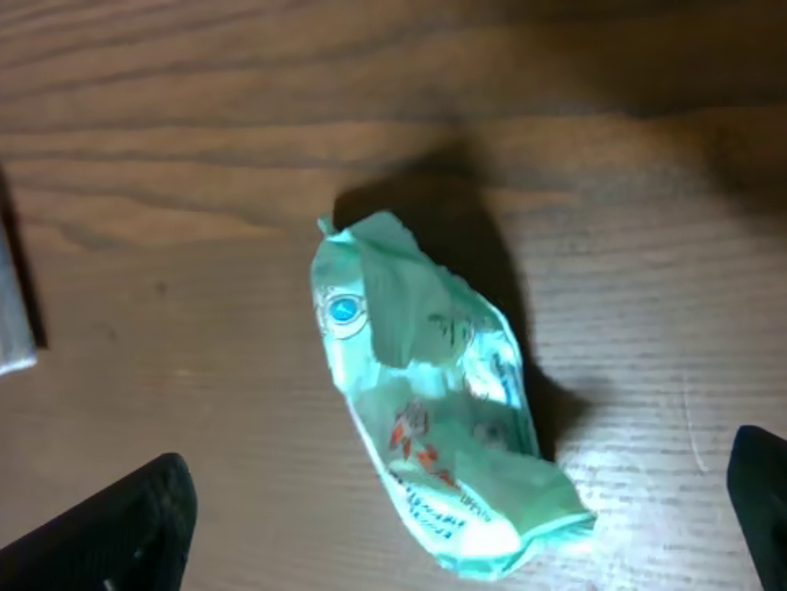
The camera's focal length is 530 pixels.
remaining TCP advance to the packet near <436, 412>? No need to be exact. 2 in
